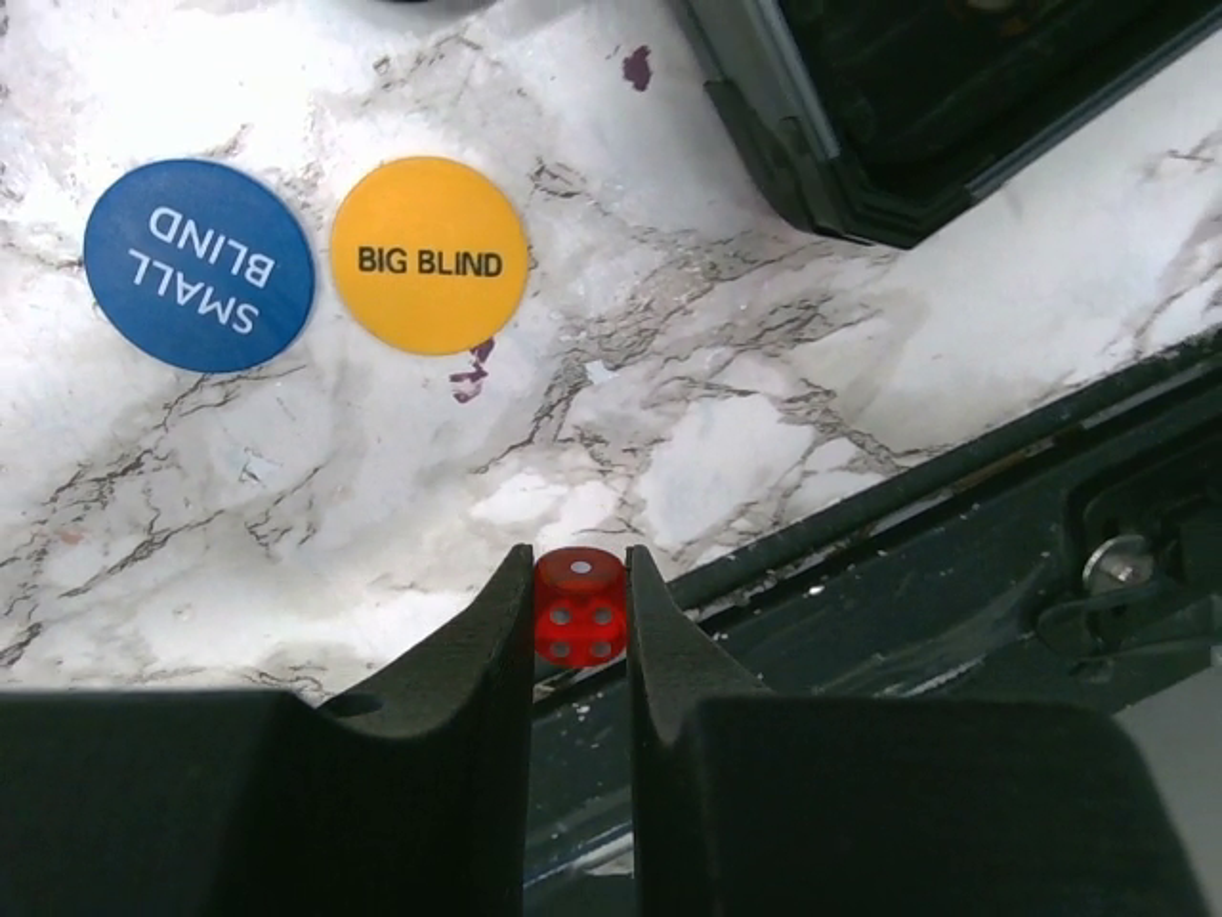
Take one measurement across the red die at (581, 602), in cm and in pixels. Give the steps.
True size ≈ 2.2 cm
Endpoints: (581, 549), (581, 667)
Apparent size = 667 − 549 = 118 px
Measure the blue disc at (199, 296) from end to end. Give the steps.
True size ≈ 4.8 cm
Endpoints: (199, 161), (199, 371)
Apparent size = 371 − 161 = 210 px
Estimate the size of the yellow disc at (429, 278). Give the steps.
True size ≈ 4.7 cm
Endpoints: (429, 157), (429, 354)
Apparent size = 354 − 157 = 197 px
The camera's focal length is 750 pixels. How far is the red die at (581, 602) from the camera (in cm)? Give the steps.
Depth = focal length × true size / apparent size = 750 × 2.2 / 118 = 14.0 cm
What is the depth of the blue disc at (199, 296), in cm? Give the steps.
Depth = focal length × true size / apparent size = 750 × 4.8 / 210 = 17.1 cm
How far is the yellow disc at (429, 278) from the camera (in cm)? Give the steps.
Depth = focal length × true size / apparent size = 750 × 4.7 / 197 = 17.9 cm
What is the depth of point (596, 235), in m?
0.20
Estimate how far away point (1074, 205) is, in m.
0.22
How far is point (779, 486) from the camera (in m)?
0.23
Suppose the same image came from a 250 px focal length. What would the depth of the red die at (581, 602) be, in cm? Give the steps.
Depth = focal length × true size / apparent size = 250 × 2.2 / 118 = 4.7 cm
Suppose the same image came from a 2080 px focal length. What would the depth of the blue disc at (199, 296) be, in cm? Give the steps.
Depth = focal length × true size / apparent size = 2080 × 4.8 / 210 = 47.5 cm
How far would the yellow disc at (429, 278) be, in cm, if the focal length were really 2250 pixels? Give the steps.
Depth = focal length × true size / apparent size = 2250 × 4.7 / 197 = 53.7 cm
